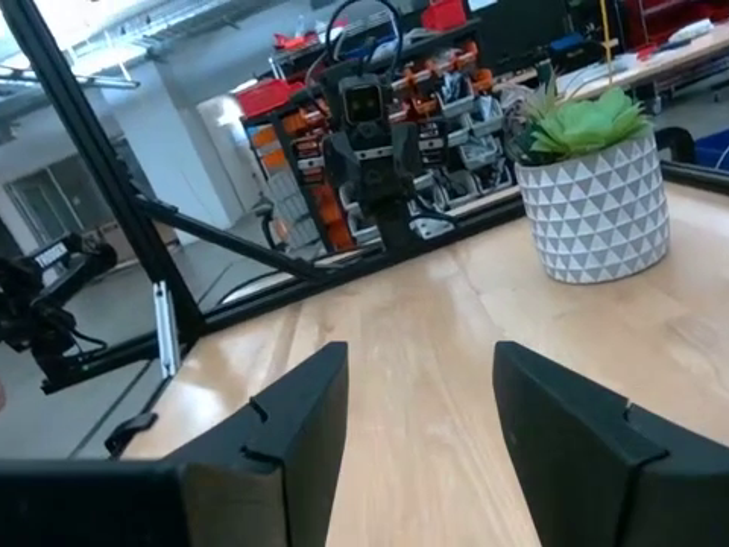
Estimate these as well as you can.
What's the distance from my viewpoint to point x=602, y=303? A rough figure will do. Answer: 44 cm
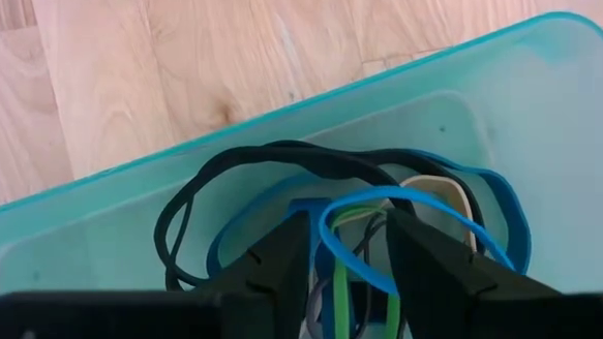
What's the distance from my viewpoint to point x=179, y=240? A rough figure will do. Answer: 16 cm
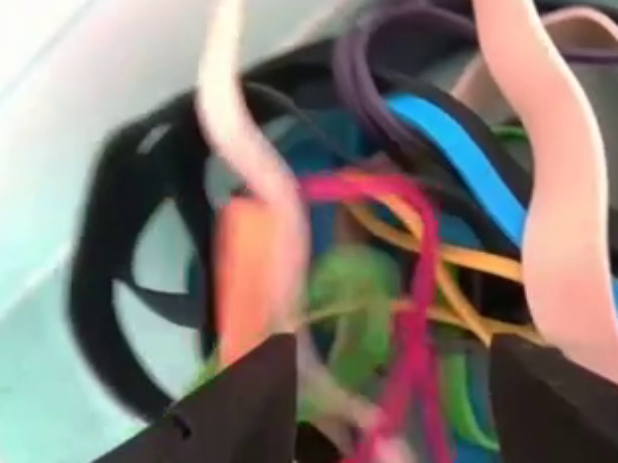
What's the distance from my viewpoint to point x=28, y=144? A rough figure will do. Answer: 19 cm
